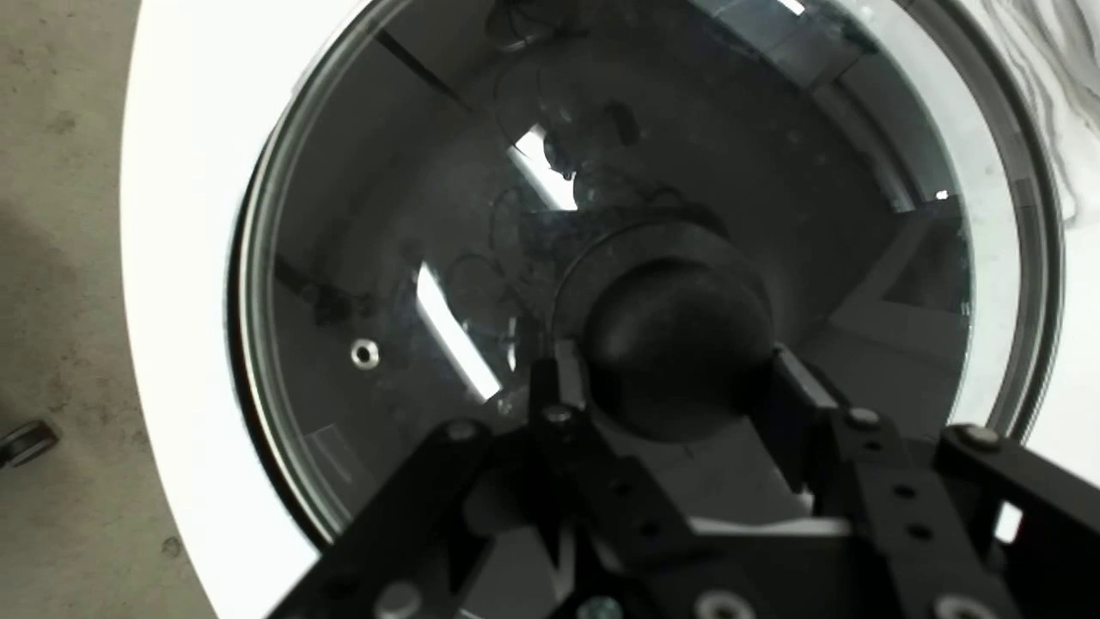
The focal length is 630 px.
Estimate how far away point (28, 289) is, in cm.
106.4
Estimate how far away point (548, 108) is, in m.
0.225
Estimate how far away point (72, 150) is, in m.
1.038
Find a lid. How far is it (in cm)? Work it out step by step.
Position in the image: (505, 130)
Opposite edges: (233, 288), (1039, 162)
Size in the image = √((1039 - 233)² + (288 - 162)²) = 816 px
Real size ≈ 26.6 cm
Distance from the camera = focal length × real size / size in the image = 630 × 26.6 / 816 = 20.5 cm
